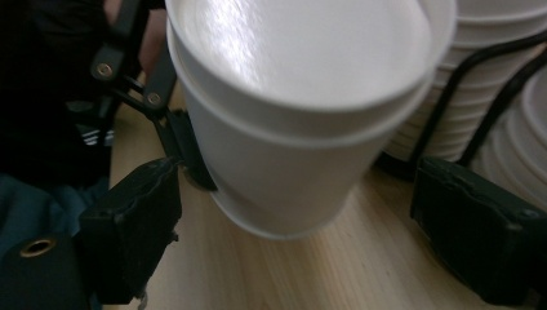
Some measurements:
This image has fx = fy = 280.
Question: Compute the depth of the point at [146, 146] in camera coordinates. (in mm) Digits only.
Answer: 321

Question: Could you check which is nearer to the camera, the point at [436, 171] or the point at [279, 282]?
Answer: point at [436, 171]

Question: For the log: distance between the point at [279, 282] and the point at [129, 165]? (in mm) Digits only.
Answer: 207

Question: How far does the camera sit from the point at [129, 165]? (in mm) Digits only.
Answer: 308

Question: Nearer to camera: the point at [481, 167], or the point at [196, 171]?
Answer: point at [196, 171]

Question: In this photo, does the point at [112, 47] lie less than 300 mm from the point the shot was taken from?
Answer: Yes

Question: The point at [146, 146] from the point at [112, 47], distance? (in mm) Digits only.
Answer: 214

